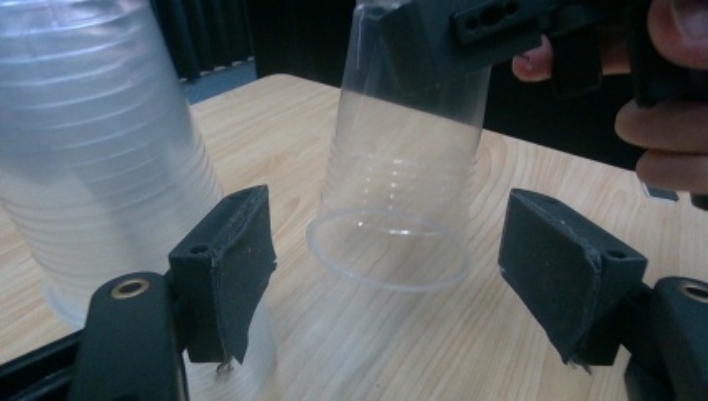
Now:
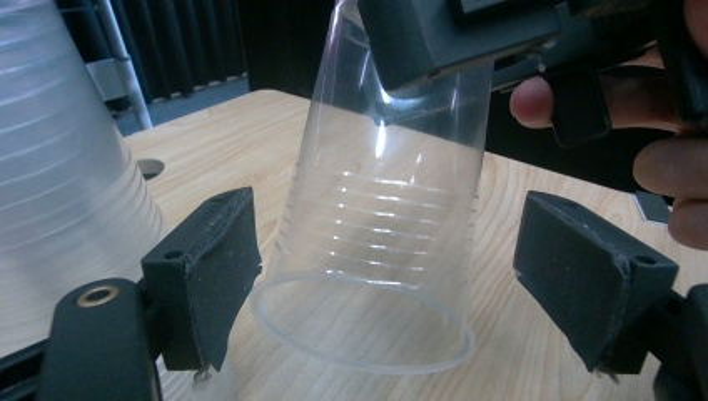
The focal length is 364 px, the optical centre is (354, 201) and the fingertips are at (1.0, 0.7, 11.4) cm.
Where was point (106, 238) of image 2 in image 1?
[183, 204]
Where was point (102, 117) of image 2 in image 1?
[181, 101]
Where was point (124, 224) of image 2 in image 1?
[196, 194]
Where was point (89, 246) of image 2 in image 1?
[170, 211]
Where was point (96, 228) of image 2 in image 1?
[175, 196]
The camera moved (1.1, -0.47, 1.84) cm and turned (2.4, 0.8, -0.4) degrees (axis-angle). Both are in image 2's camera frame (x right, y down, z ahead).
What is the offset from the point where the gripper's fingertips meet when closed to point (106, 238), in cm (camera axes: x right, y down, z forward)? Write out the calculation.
Same point in image 1: (183, 204)
Lens distortion: small
Without the rotation = (183, 204) rotated by (-2.4, -0.8, 0.4) degrees = (176, 218)
Parallax in x = 176 - 106 = 70 px
Pixels from centre = 176 - 354 = -178 px
Depth = (focal length * move right - pixels from centre * move ahead) / parallax = (364 * 1.1 - (-178) * 1.84) / 70 = (400.4 - (-327.52)) / 70 = 727.92 / 70 = 10.4 cm
Right of the camera = (x - centre x) * depth / focal length = (106 - 354) * 10.4 / 364 = -7.1 cm
Down from the camera = (y - centre y) * depth / focal length = (238 - 201) * 10.4 / 364 = 1.1 cm
Offset = (right, down, depth) - fingertips = (-7.1, 1.1, 10.4) - (1.0, 0.7, 11.4) = (-8.1, 0.4, -1.0) cm
Between the fingers? no
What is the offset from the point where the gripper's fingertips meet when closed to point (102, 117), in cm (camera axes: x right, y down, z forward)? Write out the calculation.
Same point in image 1: (181, 101)
Lens distortion: small
Without the rotation = (181, 101) rotated by (-2.4, -0.8, 0.4) degrees = (177, 115)
Parallax in x = 177 - 102 = 75 px
Pixels from centre = 177 - 354 = -177 px
Depth = (focal length * move right - pixels from centre * move ahead) / parallax = (364 * 1.1 - (-177) * 1.84) / 75 = (400.4 - (-325.68)) / 75 = 726.08 / 75 = 9.7 cm
Right of the camera = (x - centre x) * depth / focal length = (102 - 354) * 9.7 / 364 = -6.7 cm
Down from the camera = (y - centre y) * depth / focal length = (117 - 201) * 9.7 / 364 = -2.2 cm
Offset = (right, down, depth) - fingertips = (-6.7, -2.2, 9.7) - (1.0, 0.7, 11.4) = (-7.7, -2.9, -1.7) cm
Between the fingers? no
